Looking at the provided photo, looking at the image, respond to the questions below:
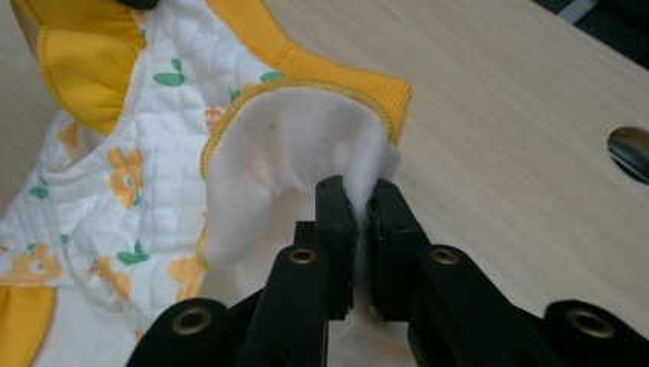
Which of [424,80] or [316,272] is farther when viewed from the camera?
[424,80]

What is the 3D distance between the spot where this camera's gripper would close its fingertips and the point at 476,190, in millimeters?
143

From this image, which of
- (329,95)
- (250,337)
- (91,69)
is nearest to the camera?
(250,337)

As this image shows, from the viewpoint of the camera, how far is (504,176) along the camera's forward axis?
227mm

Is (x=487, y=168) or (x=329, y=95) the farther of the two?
(x=487, y=168)

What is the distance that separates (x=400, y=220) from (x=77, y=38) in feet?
0.524

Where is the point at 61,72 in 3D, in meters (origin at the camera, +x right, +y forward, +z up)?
(-0.110, 0.139, 0.047)

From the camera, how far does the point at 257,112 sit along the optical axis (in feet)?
0.303

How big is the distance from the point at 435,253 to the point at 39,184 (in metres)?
0.209

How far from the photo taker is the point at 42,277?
6.89 inches

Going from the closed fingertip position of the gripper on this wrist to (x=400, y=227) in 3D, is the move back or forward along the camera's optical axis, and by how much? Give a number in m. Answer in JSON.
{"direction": "back", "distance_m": 0.037}

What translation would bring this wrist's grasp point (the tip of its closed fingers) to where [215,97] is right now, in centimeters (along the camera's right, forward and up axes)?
(-5.0, 1.3, 3.9)

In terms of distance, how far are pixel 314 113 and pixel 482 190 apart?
0.171 metres

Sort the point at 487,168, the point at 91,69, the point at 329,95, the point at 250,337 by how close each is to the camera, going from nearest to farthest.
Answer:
the point at 250,337 → the point at 329,95 → the point at 91,69 → the point at 487,168

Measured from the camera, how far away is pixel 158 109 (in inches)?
5.44

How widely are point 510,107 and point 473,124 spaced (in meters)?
0.036

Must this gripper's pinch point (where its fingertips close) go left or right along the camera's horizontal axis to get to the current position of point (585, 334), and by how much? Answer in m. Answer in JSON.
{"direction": "right", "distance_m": 0.033}

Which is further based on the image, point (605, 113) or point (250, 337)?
point (605, 113)

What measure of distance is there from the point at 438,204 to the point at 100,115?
19.4cm

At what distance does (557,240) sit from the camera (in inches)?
8.28

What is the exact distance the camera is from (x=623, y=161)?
239 mm

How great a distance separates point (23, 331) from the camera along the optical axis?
17.0 centimetres

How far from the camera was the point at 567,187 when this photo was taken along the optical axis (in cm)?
22.7

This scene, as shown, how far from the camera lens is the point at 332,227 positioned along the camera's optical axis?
0.242 feet

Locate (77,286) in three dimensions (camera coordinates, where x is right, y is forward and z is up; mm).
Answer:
(-129, 172, -54)

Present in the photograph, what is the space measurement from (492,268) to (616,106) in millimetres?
179

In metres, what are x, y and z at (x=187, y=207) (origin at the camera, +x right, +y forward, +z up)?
(-0.049, 0.120, -0.009)
